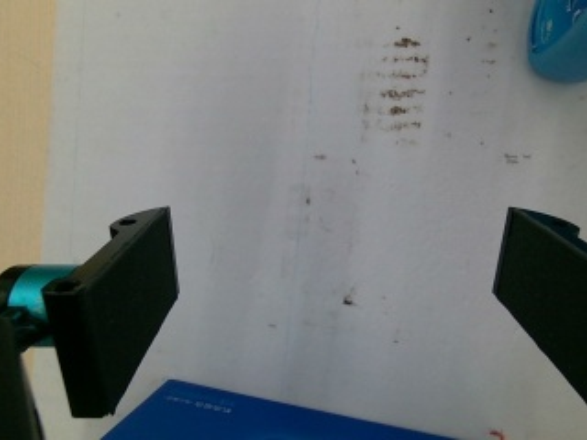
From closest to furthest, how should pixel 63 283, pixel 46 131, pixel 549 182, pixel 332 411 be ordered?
pixel 63 283 < pixel 549 182 < pixel 332 411 < pixel 46 131

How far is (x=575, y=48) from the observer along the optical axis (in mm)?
206

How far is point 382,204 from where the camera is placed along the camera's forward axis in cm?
27.1

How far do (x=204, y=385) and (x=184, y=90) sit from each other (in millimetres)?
220

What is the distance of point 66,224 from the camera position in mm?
312

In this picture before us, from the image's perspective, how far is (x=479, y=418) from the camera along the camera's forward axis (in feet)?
0.878

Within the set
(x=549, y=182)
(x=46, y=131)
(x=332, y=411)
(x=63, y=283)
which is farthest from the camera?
(x=46, y=131)

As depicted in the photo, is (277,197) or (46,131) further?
(46,131)

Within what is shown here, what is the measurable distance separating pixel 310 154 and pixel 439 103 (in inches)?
3.62

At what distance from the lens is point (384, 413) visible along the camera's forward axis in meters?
0.278

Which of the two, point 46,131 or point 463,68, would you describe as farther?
point 46,131

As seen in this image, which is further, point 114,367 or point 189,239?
point 189,239

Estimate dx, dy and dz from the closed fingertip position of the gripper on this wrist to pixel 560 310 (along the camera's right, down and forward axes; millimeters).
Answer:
(44, 13, -30)

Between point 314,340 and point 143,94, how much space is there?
0.220 m

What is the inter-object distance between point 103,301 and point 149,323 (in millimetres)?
21

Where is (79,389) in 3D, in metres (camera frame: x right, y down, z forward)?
(-0.039, 0.031, 0.073)

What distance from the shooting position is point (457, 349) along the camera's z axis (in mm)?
268

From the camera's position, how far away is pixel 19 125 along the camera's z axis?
1.099ft

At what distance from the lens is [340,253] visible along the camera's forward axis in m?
0.277

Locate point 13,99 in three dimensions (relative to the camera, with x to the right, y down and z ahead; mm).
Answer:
(-236, -102, 335)

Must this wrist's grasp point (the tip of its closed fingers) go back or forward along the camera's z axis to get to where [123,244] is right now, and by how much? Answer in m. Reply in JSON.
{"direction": "back", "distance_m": 0.028}

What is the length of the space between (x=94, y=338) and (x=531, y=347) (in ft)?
0.912

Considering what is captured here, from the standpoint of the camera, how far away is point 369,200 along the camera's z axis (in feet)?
0.894

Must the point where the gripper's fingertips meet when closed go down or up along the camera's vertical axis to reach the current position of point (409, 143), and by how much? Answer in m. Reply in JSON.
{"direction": "up", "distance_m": 0.058}

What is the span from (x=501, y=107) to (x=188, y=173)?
0.220 metres

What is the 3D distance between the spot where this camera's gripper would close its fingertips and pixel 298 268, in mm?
173

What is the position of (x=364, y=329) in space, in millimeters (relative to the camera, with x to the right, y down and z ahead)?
(49, 76, 277)
